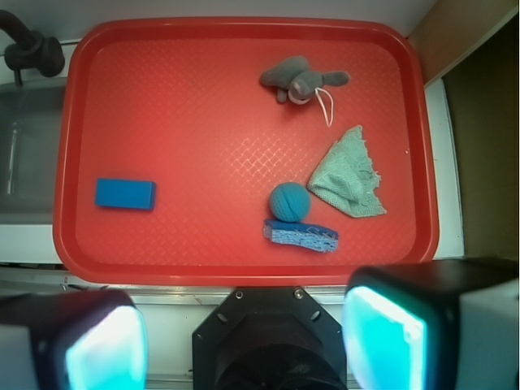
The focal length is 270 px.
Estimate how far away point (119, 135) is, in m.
0.29
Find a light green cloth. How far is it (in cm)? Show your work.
Pixel: (344, 180)
Opposite edges: (331, 147), (357, 217)
Apparent size = √((357 - 331)² + (217 - 147)²) = 75 px
Real size ≈ 7.9 cm
Depth = focal length × real size / apparent size = 270 × 7.9 / 75 = 28.4 cm
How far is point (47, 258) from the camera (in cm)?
28.5
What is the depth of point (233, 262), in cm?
28.0
